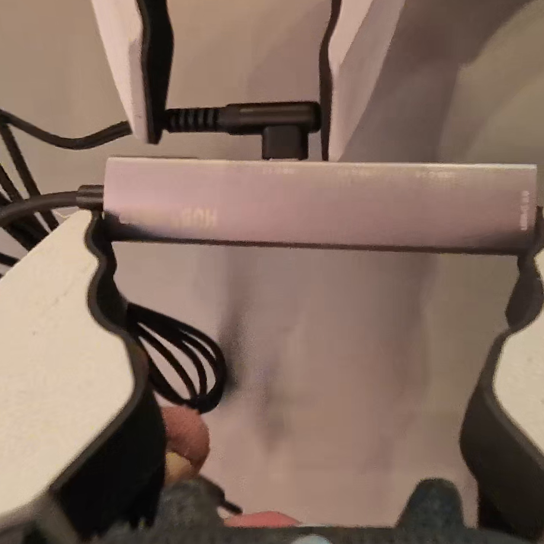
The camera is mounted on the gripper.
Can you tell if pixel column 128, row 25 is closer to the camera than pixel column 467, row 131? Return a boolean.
true

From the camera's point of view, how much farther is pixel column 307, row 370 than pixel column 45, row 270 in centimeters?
13.9 centimetres

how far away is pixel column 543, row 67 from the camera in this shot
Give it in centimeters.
20.0 centimetres

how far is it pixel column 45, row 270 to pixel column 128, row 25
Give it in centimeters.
5.5 centimetres

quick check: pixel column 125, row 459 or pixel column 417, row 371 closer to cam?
pixel column 125, row 459

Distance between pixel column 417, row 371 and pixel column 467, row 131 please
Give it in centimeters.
11.5 centimetres

